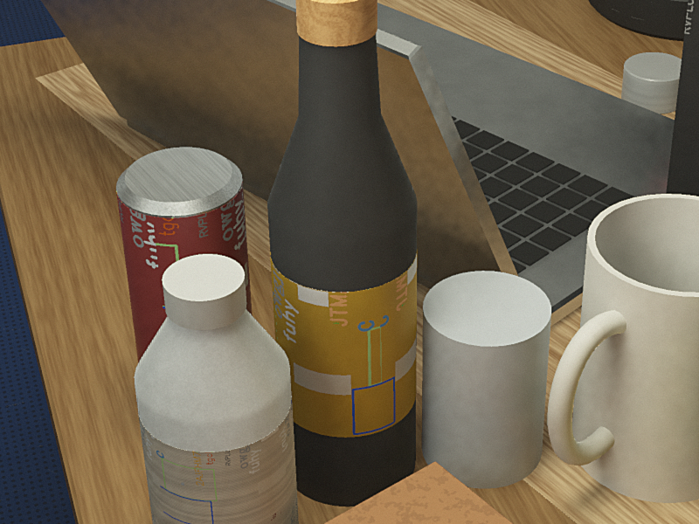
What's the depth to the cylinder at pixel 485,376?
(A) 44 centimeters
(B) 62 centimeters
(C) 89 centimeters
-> (B) 62 centimeters
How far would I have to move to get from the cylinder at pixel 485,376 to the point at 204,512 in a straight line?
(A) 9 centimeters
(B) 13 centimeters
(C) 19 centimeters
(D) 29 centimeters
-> (B) 13 centimeters
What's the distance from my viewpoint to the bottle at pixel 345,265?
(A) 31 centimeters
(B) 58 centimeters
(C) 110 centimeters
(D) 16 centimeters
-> (B) 58 centimeters
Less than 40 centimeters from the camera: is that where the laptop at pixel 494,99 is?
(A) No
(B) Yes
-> (A) No
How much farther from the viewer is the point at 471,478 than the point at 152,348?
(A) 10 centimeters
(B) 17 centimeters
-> (A) 10 centimeters
